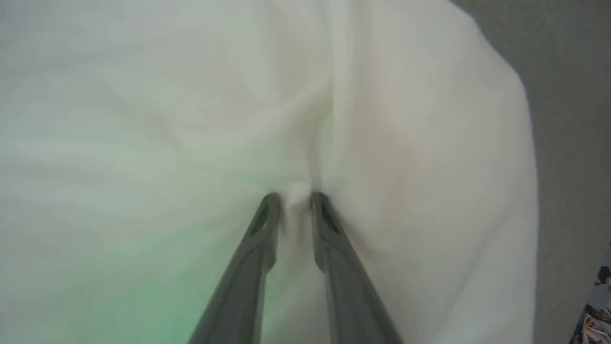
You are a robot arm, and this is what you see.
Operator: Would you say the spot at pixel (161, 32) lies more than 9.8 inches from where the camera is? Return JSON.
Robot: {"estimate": false}
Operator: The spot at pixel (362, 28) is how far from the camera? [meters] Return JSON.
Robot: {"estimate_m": 0.127}
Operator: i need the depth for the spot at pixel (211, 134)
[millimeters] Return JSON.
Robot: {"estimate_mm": 123}
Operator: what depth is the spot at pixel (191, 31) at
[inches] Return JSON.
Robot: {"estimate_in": 5.2}
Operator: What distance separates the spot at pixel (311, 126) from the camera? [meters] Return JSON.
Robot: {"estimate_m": 0.128}
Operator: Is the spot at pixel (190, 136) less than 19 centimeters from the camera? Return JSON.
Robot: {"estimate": true}
